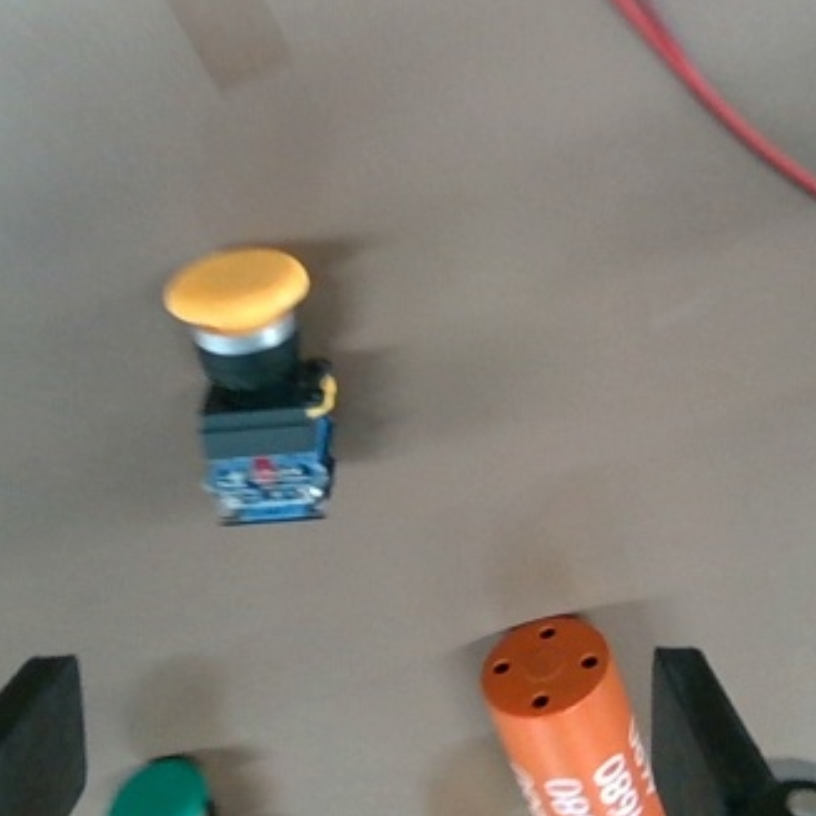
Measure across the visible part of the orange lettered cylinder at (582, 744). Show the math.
Real span ≈ 4.2 cm
Edges: (515, 770), (634, 726)
Span in pixels = √((634 - 515)² + (770 - 726)²) = 127 px
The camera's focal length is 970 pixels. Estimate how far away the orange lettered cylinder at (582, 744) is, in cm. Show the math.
Depth = focal length × real span / span in pixels = 970 × 4.2 / 127 = 32.1 cm
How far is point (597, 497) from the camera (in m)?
0.320
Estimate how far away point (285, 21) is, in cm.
25.9
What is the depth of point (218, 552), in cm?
33.0
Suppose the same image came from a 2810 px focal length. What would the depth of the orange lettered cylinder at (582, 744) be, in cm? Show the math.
Depth = focal length × real span / span in pixels = 2810 × 4.2 / 127 = 92.9 cm
